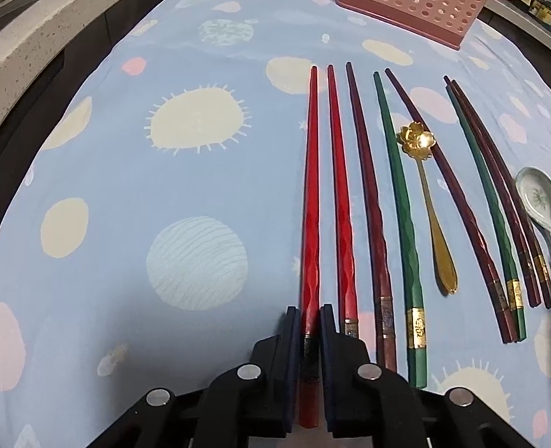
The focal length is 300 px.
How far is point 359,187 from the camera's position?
0.163 m

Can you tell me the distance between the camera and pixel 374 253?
14.3 centimetres

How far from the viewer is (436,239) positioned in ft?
0.496

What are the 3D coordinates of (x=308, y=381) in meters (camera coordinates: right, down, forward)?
(0.012, 0.064, 0.108)

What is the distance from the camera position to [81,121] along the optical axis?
168 mm

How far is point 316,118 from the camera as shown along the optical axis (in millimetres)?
185

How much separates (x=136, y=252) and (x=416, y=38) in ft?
1.248

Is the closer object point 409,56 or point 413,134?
point 413,134

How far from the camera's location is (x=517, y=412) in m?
0.101

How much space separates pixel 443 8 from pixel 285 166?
1.096 feet

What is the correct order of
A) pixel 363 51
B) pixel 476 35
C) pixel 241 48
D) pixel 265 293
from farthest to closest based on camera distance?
pixel 476 35
pixel 363 51
pixel 241 48
pixel 265 293

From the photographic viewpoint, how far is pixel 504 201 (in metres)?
0.172

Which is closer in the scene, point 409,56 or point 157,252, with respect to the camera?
point 157,252

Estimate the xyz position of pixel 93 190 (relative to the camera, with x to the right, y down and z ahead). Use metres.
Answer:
(-0.103, -0.020, 0.145)

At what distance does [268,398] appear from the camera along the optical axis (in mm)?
67

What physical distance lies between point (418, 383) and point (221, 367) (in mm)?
89

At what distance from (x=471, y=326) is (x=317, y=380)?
0.091 meters

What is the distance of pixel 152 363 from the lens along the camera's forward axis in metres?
0.109

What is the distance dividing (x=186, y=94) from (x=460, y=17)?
35.9 cm

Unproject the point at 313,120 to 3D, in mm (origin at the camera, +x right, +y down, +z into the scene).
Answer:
(24, -67, 184)

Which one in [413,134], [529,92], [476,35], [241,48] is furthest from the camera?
[476,35]

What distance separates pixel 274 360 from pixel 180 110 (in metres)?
0.162

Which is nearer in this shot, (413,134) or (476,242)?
(476,242)
